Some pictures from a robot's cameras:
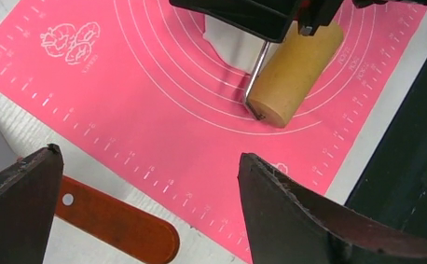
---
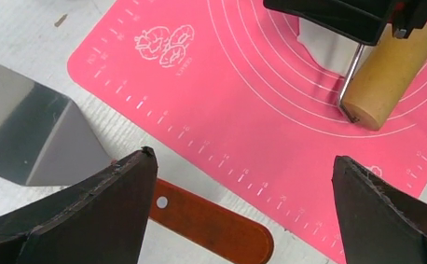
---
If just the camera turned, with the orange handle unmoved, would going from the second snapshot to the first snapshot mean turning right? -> yes
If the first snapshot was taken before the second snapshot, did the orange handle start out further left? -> yes
